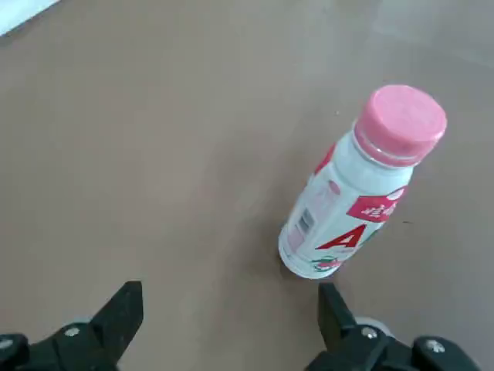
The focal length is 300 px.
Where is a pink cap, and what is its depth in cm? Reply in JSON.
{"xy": [400, 125], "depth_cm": 14.3}
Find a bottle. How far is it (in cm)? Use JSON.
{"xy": [353, 189], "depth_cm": 17.3}
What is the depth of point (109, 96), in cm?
40.8
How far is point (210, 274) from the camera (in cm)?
29.7
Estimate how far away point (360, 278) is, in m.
0.308
